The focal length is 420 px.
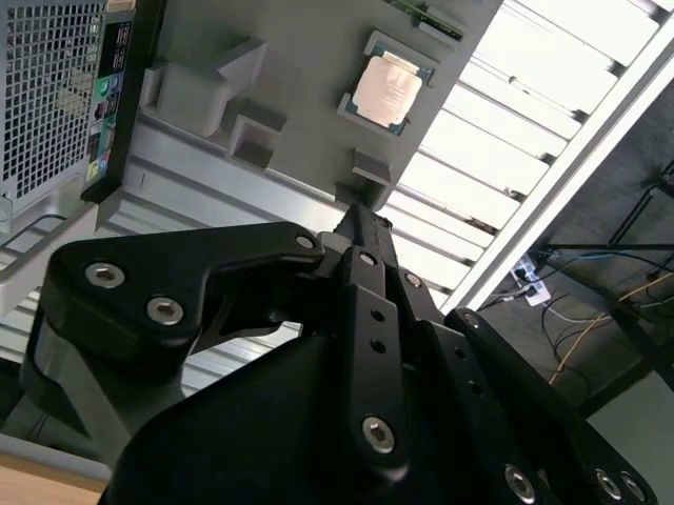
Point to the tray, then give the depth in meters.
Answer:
[285,63], 0.316 meters

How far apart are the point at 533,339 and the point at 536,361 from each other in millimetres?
124

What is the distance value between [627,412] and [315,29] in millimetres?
1900

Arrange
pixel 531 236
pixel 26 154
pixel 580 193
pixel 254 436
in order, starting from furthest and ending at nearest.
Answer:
pixel 580 193 → pixel 531 236 → pixel 26 154 → pixel 254 436

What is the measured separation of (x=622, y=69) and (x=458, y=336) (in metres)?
0.329

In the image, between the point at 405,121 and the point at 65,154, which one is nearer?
the point at 65,154

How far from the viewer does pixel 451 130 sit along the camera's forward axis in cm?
34.4

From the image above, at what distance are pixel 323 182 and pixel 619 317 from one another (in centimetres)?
143.7

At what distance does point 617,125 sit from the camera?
0.334 m

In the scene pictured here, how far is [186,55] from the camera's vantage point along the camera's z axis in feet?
1.036

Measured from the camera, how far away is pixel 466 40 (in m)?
0.301

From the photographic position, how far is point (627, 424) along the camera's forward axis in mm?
1578

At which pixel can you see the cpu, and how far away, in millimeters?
(384, 88), 309 millimeters

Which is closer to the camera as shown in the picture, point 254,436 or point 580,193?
point 254,436

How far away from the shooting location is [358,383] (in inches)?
2.74

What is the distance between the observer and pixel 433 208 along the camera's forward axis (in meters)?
0.383

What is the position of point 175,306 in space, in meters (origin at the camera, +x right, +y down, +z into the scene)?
(-0.028, 0.010, 0.073)

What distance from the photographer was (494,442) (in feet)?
0.236

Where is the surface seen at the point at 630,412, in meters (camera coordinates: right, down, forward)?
(1.134, 0.626, 1.584)
